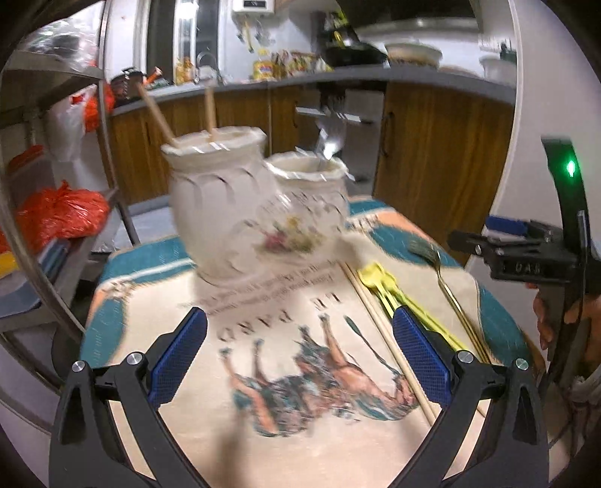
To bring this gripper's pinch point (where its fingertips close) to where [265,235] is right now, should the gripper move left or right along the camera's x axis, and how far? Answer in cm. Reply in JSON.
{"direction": "left", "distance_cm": 2.7}

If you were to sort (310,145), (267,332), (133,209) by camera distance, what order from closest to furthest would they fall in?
(267,332)
(310,145)
(133,209)

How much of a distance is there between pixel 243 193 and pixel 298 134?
1.109m

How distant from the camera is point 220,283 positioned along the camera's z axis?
0.212 metres

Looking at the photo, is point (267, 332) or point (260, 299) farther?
point (260, 299)

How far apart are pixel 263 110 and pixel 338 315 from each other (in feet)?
5.100

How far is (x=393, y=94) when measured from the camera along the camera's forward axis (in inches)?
20.45

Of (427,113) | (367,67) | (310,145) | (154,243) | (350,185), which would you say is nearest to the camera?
(154,243)

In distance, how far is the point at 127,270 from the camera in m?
0.219

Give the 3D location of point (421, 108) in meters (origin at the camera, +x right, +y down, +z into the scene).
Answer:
(0.320, -0.359, 0.458)

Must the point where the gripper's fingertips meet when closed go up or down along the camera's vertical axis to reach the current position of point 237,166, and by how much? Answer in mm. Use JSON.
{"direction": "up", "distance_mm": 92}

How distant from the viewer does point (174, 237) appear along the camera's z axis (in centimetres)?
26.8

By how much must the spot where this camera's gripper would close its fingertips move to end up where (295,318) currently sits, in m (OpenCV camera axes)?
(-0.002, 0.026, 0.058)

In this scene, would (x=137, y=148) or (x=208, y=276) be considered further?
(x=137, y=148)

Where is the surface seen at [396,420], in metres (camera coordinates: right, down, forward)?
(0.066, 0.116, 0.112)

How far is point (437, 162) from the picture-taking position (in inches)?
18.84

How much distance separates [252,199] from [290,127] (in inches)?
46.75

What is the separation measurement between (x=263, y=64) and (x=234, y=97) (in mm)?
495

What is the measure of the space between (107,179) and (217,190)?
5.288ft

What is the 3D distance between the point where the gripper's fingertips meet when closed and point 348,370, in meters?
0.069

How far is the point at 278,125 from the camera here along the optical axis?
1325 mm

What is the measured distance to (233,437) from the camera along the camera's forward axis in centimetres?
10.4

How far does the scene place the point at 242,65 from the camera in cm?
148.6

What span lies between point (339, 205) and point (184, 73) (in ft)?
6.744

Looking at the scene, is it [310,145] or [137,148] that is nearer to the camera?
[310,145]

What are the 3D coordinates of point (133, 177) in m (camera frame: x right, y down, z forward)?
(-1.095, -0.460, 1.212)

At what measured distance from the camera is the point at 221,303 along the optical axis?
7.79 inches
